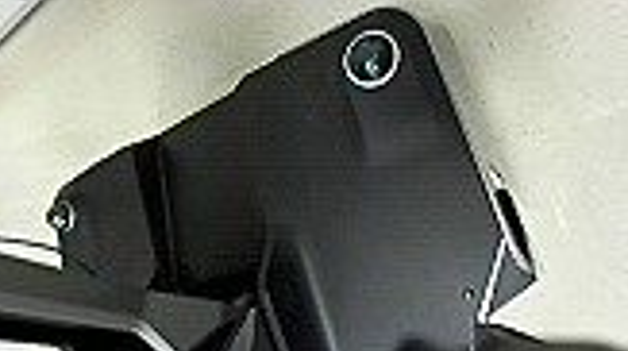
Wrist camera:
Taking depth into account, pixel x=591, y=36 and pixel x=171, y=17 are 30.8 in apart.
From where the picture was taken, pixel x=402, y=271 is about 12.8 in away.
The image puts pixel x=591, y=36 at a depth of 19.1 in.
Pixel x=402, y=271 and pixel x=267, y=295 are 5.2 in apart.
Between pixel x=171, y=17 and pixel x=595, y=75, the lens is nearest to pixel x=595, y=75.
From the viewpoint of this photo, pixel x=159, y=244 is 19.1 in away.
